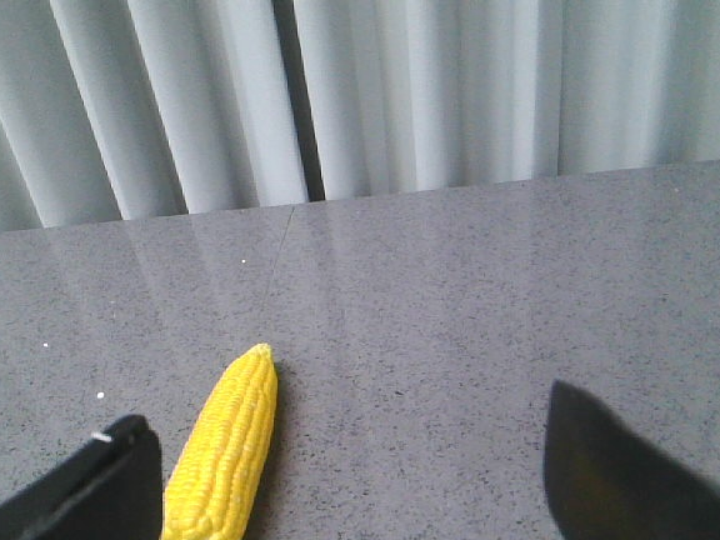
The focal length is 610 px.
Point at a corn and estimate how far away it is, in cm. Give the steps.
Pixel: (211, 490)
Opposite edges: (183, 449), (260, 471)
Size in pixels = √((260 − 183)² + (471 − 449)²) = 80 px
Real size ≈ 4.5 cm
Depth = focal length × real size / size in pixels = 610 × 4.5 / 80 = 34.3 cm
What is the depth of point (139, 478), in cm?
10.4
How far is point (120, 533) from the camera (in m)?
0.097
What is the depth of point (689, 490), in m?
0.081
